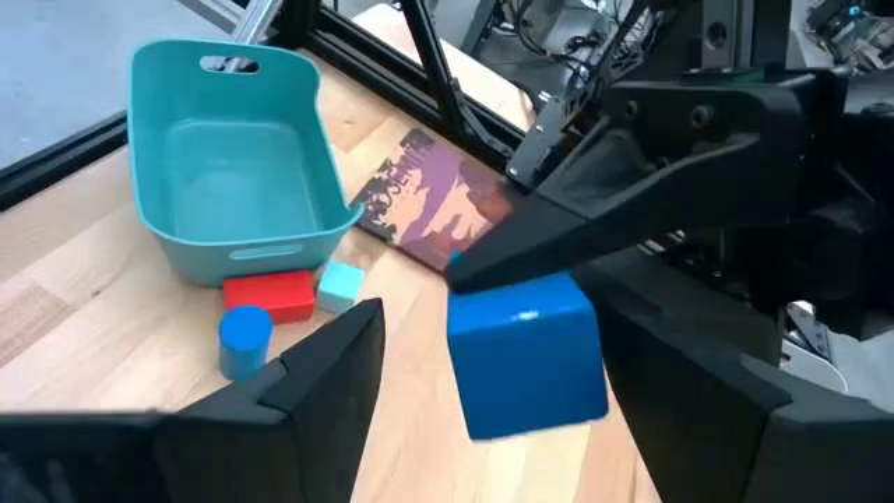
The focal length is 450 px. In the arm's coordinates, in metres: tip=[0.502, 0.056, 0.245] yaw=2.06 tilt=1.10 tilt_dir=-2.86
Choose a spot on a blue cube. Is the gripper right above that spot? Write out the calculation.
Blue cube: at (530, 355)
Spot straight below the gripper: (489, 324)
Offset right in the picture ≈ 0.001 m
Offset up in the picture ≈ -0.014 m
Picture right, in the arm's axes = (cos(yaw), sin(yaw)) = (cos(2.06), sin(2.06)) = (-0.470, 0.883)
Picture up, in the arm's axes = (-sin(yaw), cos(yaw)) = (-0.883, -0.470)
Move = offset right * picture right + offset up * picture up = 0.001 * (-0.470, 0.883) + (-0.014) * (-0.883, -0.470) = (0.012, 0.007) m
Goal = tip + move = (0.502, 0.056) + (0.012, 0.007) = (0.514, 0.063) m
Distance to move = sqrt(0.012^2 + 0.007^2) = 0.014 m
Lined up (within 0.02 m)? 0.014 < 0.02, so yes
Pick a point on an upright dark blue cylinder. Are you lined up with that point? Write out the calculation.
Upright dark blue cylinder: at (245, 336)
Spot straight below the gripper: (489, 324)
Offset right in the picture ≈ -0.070 m
Offset up in the picture ≈ 0.083 m (measured parallel to the ground, though from here the point appears below the landing spot)
Picture right, in the arm's axes = (cos(yaw), sin(yaw)) = (cos(2.06), sin(2.06)) = (-0.470, 0.883)
Picture up, in the arm's axes = (-sin(yaw), cos(yaw)) = (-0.883, -0.470)
Move = offset right * picture right + offset up * picture up = -0.070 * (-0.470, 0.883) + 0.083 * (-0.883, -0.470) = (-0.040, -0.101) m
Goal = tip + move = (0.502, 0.056) + (-0.040, -0.101) = (0.462, -0.045) m
Distance to move = sqrt((-0.040)^2 + (-0.101)^2) = 0.109 m
Lined up (within 0.02 m)? 0.109 >= 0.02, so no
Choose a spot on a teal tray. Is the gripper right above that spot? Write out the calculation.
Teal tray: at (169, 84)
Spot straight below the gripper: (489, 324)
Offset right in the picture ≈ -0.187 m
Offset up in the picture ≈ 0.288 m
Picture right, in the arm's axes = (cos(yaw), sin(yaw)) = (cos(2.06), sin(2.06)) = (-0.470, 0.883)
Picture up, in the arm's axes = (-sin(yaw), cos(yaw)) = (-0.883, -0.470)
Move = offset right * picture right + offset up * picture up = -0.187 * (-0.470, 0.883) + 0.288 * (-0.883, -0.470) = (-0.166, -0.300) m
Goal = tip + move = (0.502, 0.056) + (-0.166, -0.300) = (0.336, -0.244) m
Distance to move = sqrt((-0.166)^2 + (-0.300)^2) = 0.343 m
Lined up (within 0.02 m)? 0.343 >= 0.02, so no
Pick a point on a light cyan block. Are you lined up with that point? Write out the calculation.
Light cyan block: at (338, 284)
Spot straight below the gripper: (489, 324)
Offset right in the picture ≈ -0.017 m
Offset up in the picture ≈ 0.144 m
Picture right, in the arm's axes = (cos(yaw), sin(yaw)) = (cos(2.06), sin(2.06)) = (-0.470, 0.883)
Picture up, in the arm's axes = (-sin(yaw), cos(yaw)) = (-0.883, -0.470)
Move = offset right * picture right + offset up * picture up = -0.017 * (-0.470, 0.883) + 0.144 * (-0.883, -0.470) = (-0.119, -0.083) m
Goal = tip + move = (0.502, 0.056) + (-0.119, -0.083) = (0.383, -0.027) m
Distance to move = sqrt((-0.119)^2 + (-0.083)^2) = 0.145 m
Lined up (within 0.02 m)? 0.145 >= 0.02, so no
